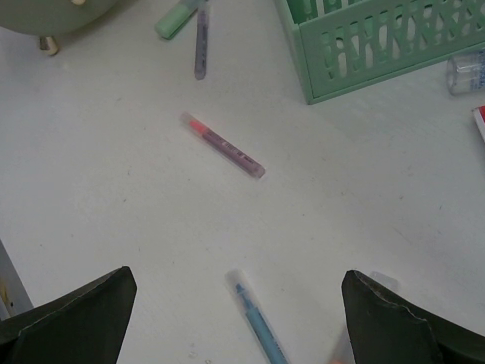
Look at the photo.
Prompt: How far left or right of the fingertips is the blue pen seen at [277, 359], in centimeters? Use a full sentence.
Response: The left/right displacement of the blue pen seen at [277, 359] relative to the tool tip is 2.3 centimeters to the right.

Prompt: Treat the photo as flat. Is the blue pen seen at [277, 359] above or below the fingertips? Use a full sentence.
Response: In the photo, the blue pen seen at [277, 359] is below the fingertips.

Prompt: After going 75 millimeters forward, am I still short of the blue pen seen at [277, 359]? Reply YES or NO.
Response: NO.

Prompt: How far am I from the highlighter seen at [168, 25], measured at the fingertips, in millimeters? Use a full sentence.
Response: Distance from the claw tips to the highlighter seen at [168, 25] is estimated at 433 millimeters.

